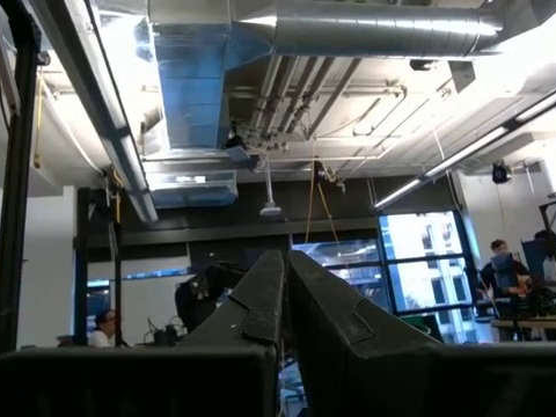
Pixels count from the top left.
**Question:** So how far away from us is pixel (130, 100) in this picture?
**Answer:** 2.94 meters.

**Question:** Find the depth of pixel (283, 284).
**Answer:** 0.09 meters.

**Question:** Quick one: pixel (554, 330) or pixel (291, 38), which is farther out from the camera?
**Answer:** Pixel (554, 330).

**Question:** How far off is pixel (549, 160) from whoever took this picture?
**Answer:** 4.83 meters.

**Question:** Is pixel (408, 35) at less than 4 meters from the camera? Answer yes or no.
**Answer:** Yes.

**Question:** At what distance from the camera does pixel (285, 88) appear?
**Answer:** 3.10 meters.

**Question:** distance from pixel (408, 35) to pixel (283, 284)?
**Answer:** 2.33 meters.

